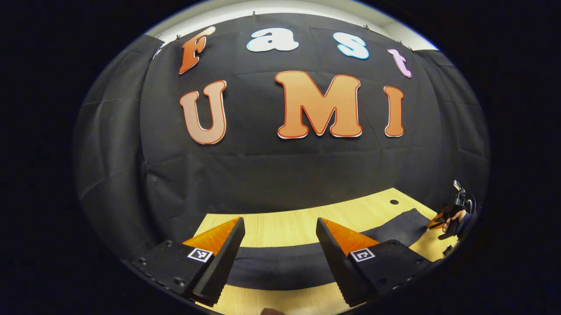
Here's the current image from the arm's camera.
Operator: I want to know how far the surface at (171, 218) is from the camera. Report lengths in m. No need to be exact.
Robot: around 0.57 meters
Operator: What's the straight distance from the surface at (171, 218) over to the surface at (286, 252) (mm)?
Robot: around 685 millimeters
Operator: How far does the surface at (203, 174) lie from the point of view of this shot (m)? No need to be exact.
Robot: around 0.60 meters
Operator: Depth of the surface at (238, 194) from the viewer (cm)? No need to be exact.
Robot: around 63 centimeters
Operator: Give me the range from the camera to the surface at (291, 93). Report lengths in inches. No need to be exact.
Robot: around 19 inches
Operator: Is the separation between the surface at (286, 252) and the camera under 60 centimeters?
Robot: yep
